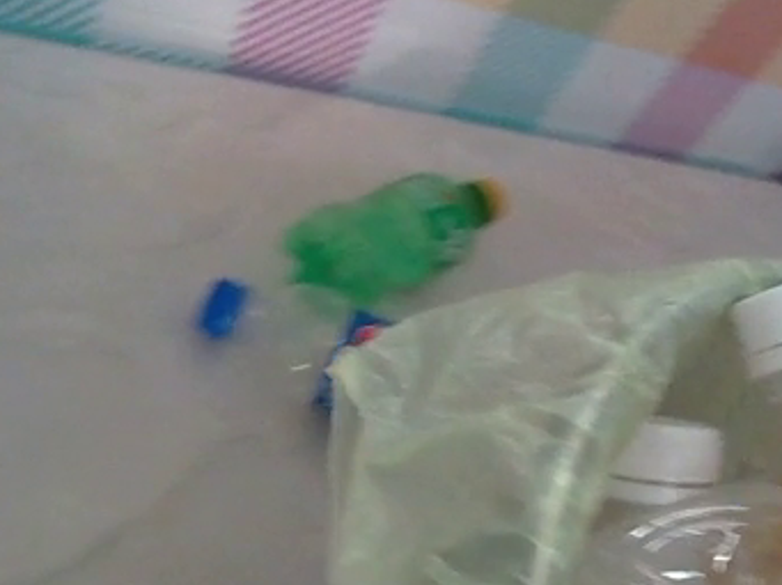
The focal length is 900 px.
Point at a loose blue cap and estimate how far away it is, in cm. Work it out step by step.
Pixel: (221, 306)
Edge pixels: (207, 339), (235, 281)
Size in the image = √((235 - 207)² + (339 - 281)²) = 64 px
Actual size ≈ 3.4 cm
Depth = focal length × actual size / size in the image = 900 × 3.4 / 64 = 47.8 cm
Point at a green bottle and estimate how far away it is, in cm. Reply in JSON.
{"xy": [391, 237], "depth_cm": 50.3}
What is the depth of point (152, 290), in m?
0.48
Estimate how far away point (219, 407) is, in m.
0.46
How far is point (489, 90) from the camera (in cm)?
69.9
